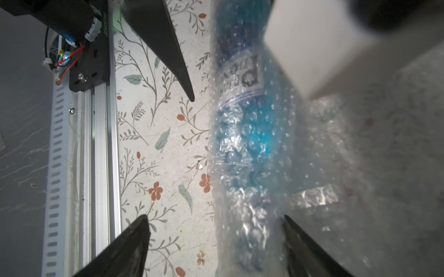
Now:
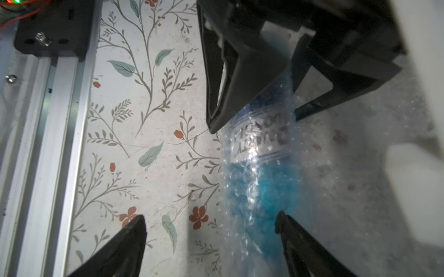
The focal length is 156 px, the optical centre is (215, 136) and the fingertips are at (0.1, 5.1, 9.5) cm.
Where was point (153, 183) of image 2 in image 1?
[168, 161]
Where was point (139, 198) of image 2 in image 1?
[159, 174]
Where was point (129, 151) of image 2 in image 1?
[147, 140]
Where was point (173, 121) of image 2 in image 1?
[175, 108]
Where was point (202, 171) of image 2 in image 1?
[204, 143]
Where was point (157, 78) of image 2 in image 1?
[158, 77]
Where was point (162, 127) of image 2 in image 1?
[167, 115]
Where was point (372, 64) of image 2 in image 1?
out of view
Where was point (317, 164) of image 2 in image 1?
[321, 108]
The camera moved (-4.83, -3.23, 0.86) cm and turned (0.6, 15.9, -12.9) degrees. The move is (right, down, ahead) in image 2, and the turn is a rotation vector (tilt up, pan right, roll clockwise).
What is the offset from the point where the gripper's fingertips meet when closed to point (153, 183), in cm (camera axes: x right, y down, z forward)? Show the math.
Match in image 1: (168, 161)
Lens distortion: small
Corrected for the turn = (168, 161) rotated by (-0.6, -15.9, 12.9) degrees = (110, 148)
Parallax in x = 110 − 153 = -43 px
Pixels from centre = 110 − 215 = -105 px
Depth = (focal length × move right − pixels from centre × move ahead) / parallax = (156 × (-4.83) − (-105) × 0.86) / (-43) = (-753.48 − (-90.3)) / (-43) = -663.18 / (-43) = 15.4 cm
Right of the camera ≈ -6.1 cm
Down from the camera ≈ 4.4 cm
Offset = (right, down, depth) − fingertips = (-6.1, 4.4, 15.4) − (0.1, 5.1, 9.5) = (-6.2, -0.7, 5.9) cm
Would closing now pinch that exact spot? no
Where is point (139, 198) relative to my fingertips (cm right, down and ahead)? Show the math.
Match in image 1: (159, 174)
Lens distortion: small
Corrected for the turn = (159, 174) rotated by (-0.6, -15.9, 12.9) degrees = (94, 161)
Parallax in x = 94 − 139 = -45 px
Pixels from centre = 94 − 215 = -121 px
Depth = (focal length × move right − pixels from centre × move ahead) / parallax = (156 × (-4.83) − (-121) × 0.86) / (-45) = (-753.48 − (-104.06)) / (-45) = -649.42 / (-45) = 14.4 cm
Right of the camera ≈ -7.0 cm
Down from the camera ≈ 5.4 cm
Offset = (right, down, depth) − fingertips = (-7.0, 5.4, 14.4) − (0.1, 5.1, 9.5) = (-7.1, 0.3, 4.9) cm
Would closing now pinch that exact spot? no
